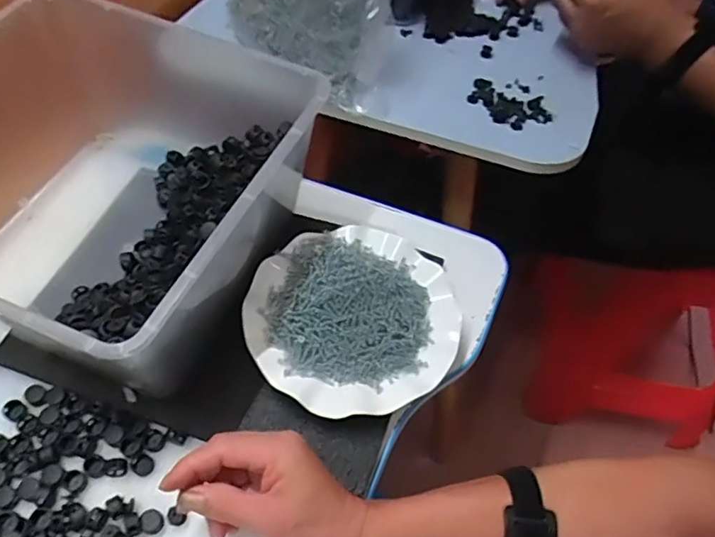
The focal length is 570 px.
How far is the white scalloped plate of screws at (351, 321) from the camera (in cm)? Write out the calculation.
Opposite edges: (242, 321), (462, 321)
True span ≈ 19.3 cm
Span in pixels = 462 - 242 = 220 px
Distance = focal length · true span / span in pixels = 570 · 19.3 / 220 = 50.0 cm
